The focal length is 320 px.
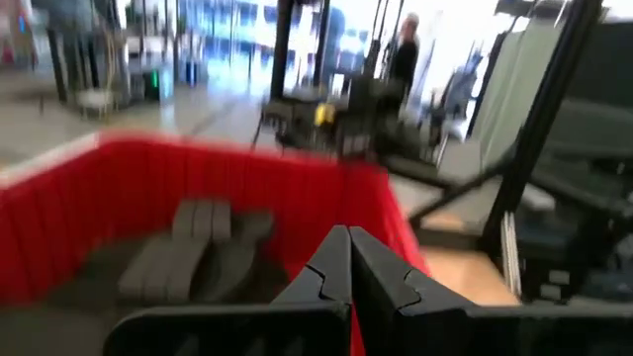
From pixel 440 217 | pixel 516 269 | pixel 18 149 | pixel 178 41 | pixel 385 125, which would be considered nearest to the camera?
pixel 385 125

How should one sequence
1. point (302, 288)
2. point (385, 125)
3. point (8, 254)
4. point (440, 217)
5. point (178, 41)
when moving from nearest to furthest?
point (302, 288) < point (8, 254) < point (385, 125) < point (440, 217) < point (178, 41)

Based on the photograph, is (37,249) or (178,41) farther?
(178,41)

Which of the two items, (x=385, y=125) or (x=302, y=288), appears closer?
(x=302, y=288)

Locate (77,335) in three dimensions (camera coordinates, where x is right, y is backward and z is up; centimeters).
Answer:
(-22.2, -29.1, -14.2)

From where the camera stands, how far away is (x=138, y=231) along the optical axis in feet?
1.664

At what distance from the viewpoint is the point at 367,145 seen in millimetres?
497

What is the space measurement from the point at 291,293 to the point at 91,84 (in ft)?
15.227

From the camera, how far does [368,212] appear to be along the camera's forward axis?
0.460 metres

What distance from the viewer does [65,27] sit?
3199mm

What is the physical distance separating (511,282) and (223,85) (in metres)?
5.160

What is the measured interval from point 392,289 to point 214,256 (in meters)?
0.353

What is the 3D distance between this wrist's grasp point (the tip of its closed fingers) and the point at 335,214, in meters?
0.405

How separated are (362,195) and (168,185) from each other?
0.298 m

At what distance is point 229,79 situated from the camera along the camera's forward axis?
16.576 feet

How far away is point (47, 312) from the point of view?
11.94 inches

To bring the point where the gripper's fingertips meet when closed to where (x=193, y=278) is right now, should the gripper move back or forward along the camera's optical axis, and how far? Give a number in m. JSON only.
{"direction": "forward", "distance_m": 0.229}

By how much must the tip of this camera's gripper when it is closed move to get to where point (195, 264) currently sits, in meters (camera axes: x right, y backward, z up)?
(-0.144, -0.235, -0.071)

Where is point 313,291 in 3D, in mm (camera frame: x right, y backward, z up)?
(-1, -63, -22)

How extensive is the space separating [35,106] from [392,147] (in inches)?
175.44

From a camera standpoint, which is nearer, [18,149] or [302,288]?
[302,288]

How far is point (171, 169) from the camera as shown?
486 millimetres

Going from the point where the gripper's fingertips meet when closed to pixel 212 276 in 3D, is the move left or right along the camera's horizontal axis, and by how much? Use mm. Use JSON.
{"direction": "left", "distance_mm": 130}

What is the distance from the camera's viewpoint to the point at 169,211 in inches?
19.93

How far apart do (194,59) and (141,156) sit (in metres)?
5.083

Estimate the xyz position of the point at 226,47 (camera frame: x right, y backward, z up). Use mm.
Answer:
(-1430, -4895, 2045)

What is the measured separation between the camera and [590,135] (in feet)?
4.447
